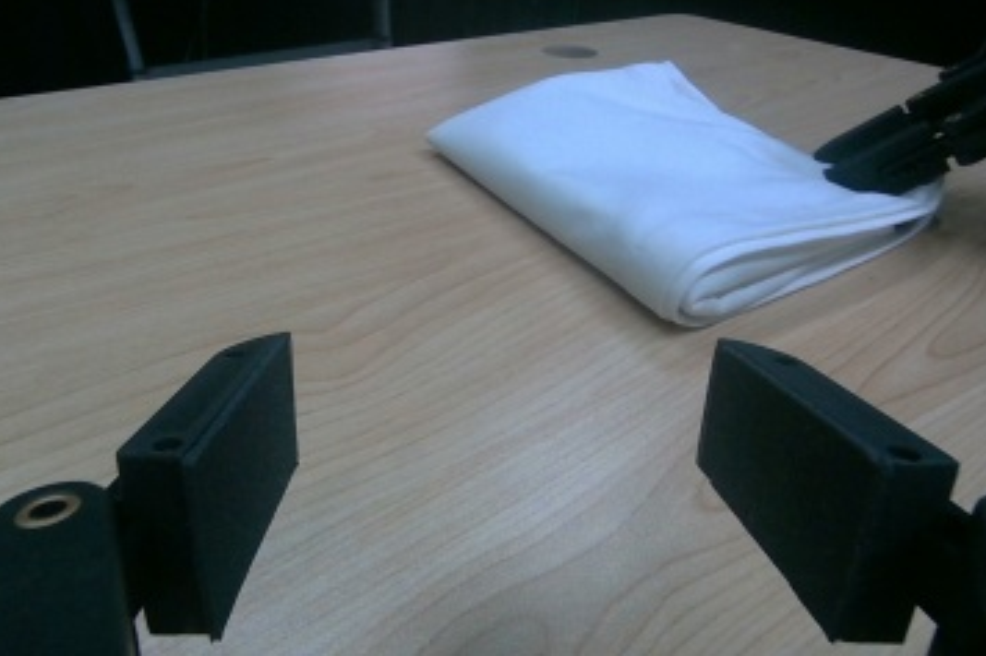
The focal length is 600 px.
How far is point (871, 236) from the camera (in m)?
0.241
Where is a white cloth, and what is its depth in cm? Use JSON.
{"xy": [702, 211], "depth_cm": 22.2}
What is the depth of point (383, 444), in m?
0.168
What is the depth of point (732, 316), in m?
0.217
